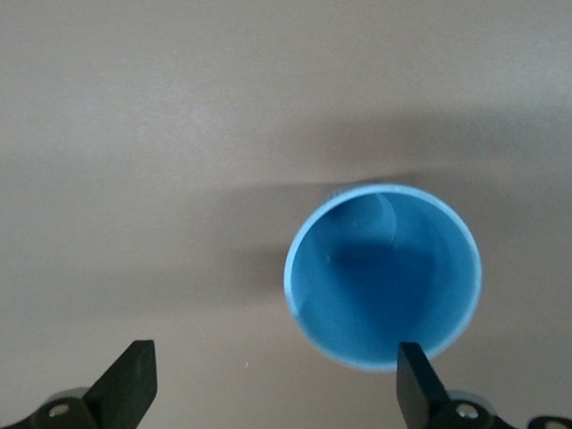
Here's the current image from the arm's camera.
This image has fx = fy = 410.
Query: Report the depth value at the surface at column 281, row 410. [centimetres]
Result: about 30.8 cm
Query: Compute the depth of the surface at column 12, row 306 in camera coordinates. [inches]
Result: about 11.8 in
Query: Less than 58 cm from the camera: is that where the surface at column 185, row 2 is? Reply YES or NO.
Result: YES
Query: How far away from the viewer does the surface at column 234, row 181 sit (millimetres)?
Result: about 272 mm
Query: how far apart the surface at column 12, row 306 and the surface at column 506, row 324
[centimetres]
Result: about 35.3 cm
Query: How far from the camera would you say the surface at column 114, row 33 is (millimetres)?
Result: about 256 mm
